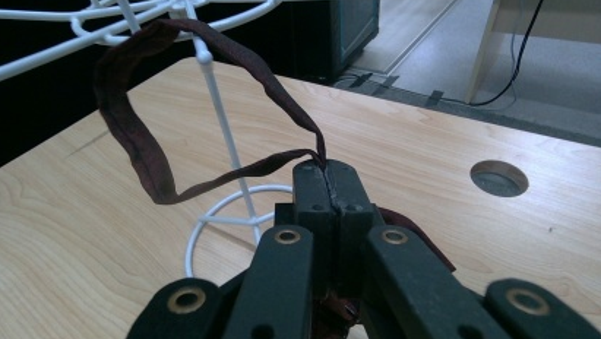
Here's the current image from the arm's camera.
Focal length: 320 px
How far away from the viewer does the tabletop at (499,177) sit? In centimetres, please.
About 30.9 centimetres from the camera.
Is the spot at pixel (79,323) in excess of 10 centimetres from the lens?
yes
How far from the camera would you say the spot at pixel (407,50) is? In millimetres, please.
Close to 1926 millimetres.
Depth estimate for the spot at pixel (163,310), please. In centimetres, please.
It's roughly 5.3 centimetres from the lens.
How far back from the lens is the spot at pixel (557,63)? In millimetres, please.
1600 millimetres.
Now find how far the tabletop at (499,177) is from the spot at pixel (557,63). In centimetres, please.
Roughly 177.8 centimetres in a straight line.
